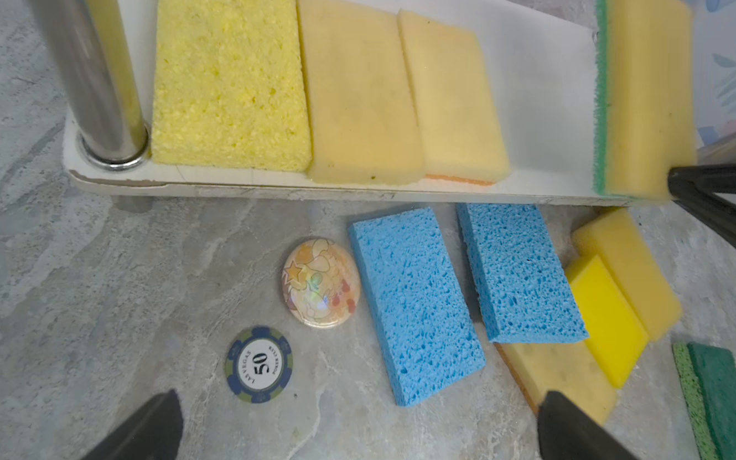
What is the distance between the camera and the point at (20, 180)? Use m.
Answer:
0.204 metres.
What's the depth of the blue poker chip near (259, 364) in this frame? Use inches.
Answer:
9.0 inches.
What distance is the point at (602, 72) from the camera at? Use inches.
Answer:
8.4 inches.
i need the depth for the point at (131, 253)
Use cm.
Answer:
21.9 centimetres.
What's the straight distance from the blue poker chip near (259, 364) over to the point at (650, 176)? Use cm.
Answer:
25.1 centimetres.
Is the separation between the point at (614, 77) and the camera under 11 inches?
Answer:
Yes.
